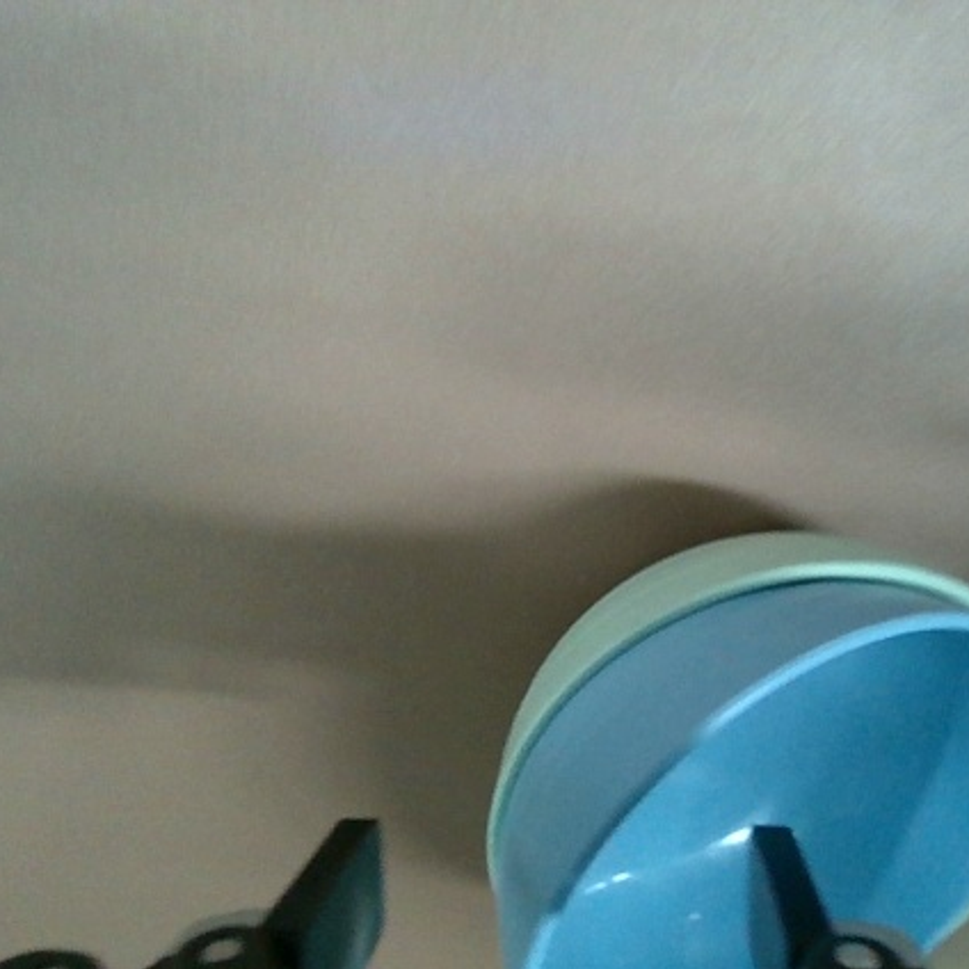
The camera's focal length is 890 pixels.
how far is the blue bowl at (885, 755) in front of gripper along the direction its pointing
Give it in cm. approx. 6.3 centimetres
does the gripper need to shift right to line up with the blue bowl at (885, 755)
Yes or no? yes
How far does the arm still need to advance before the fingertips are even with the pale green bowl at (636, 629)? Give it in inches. approx. 0.4 inches
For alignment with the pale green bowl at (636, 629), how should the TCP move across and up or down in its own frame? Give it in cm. right: 1.4 centimetres, up: 4.8 centimetres
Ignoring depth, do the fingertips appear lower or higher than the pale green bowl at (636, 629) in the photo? lower
